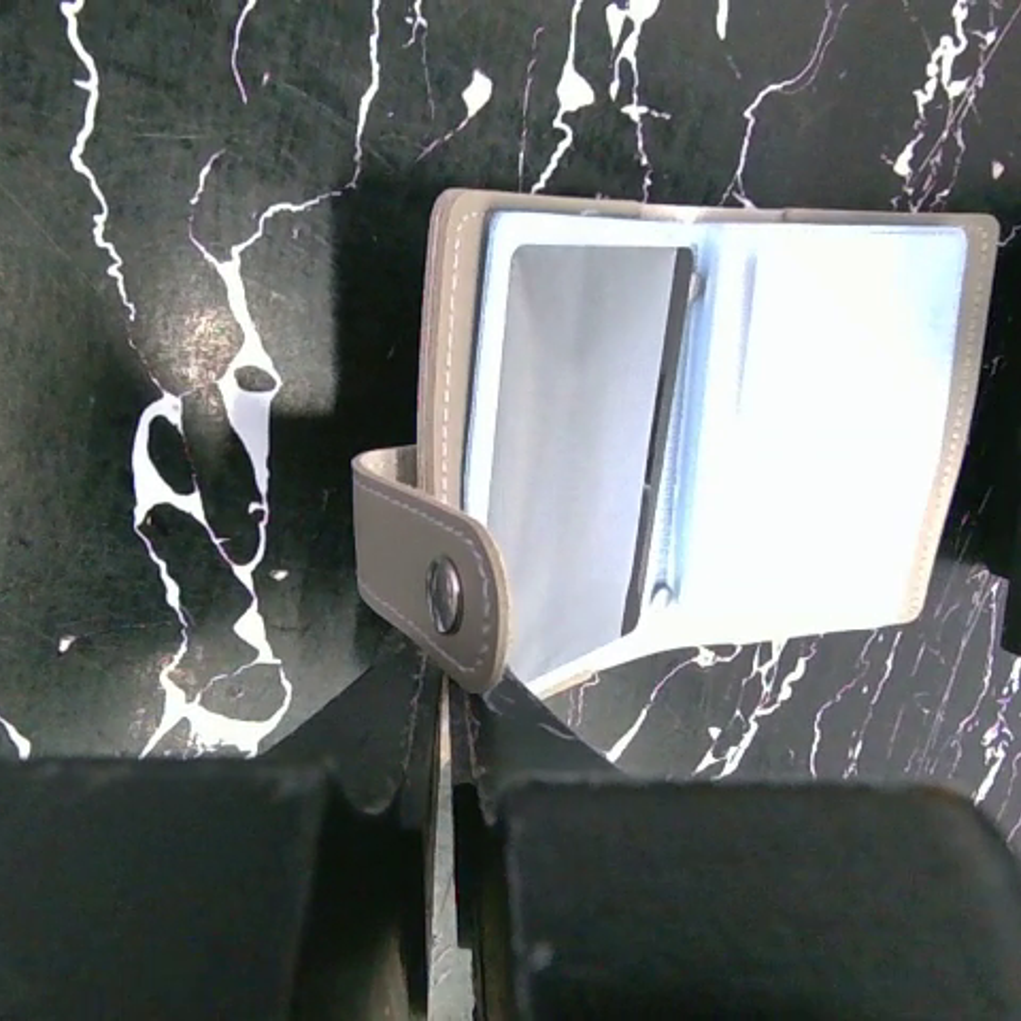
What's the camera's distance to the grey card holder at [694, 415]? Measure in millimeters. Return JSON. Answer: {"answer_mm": 175}
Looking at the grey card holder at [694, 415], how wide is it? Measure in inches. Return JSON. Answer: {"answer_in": 3.8}
